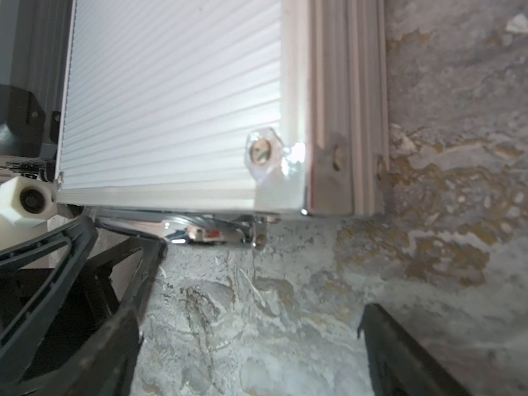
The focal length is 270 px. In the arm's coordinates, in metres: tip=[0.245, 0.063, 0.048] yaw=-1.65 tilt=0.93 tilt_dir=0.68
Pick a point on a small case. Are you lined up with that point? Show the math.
Small case: pixel (174, 73)
Where the gripper would land, going straight down: (316, 297)
Offset right in the picture ≈ -0.020 m
Offset up in the picture ≈ 0.084 m
Picture right, in the arm's axes = (cos(yaw), sin(yaw)) = (cos(-1.65), sin(-1.65)) = (-0.079, -0.997)
Picture up, in the arm's axes = (-sin(yaw), cos(yaw)) = (0.997, -0.079)
Move = offset right · picture right + offset up · picture up = -0.020 · (-0.079, -0.997) + 0.084 · (0.997, -0.079) = (0.085, 0.013) m
Goal = tip + move = (0.245, 0.063) + (0.085, 0.013) = (0.330, 0.076) m
Distance to move = √(0.085² + 0.013²) = 0.086 m
Lined up (within 0.02 m)? 0.086 ≥ 0.02, so no
